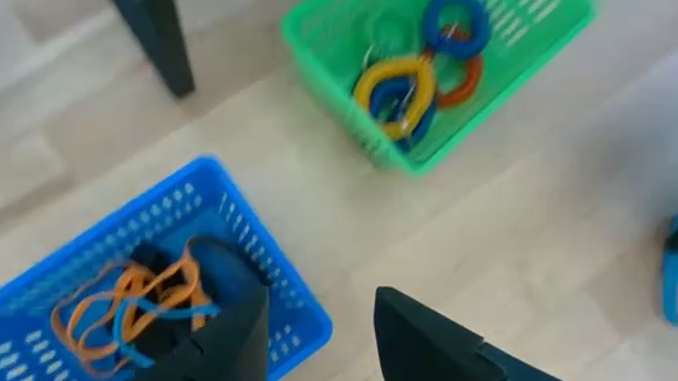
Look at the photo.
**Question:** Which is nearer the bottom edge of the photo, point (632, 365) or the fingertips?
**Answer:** Point (632, 365)

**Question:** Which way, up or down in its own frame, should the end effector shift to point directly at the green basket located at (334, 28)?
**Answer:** Up

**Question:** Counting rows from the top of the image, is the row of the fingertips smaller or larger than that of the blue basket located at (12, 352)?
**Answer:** Smaller

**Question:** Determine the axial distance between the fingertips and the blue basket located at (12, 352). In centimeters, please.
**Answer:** 8.4 centimeters

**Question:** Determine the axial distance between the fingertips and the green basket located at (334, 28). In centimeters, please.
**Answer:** 19.4 centimeters

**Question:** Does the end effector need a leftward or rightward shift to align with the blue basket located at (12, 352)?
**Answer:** Left

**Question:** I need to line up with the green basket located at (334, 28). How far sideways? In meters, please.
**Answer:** 0.022 meters right

